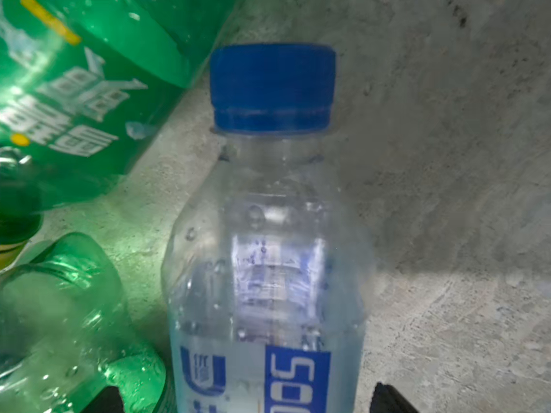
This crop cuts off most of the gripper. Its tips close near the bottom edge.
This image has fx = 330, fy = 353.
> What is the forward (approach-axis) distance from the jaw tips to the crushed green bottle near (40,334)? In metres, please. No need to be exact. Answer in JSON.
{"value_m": 0.02}
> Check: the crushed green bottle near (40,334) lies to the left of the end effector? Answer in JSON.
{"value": true}
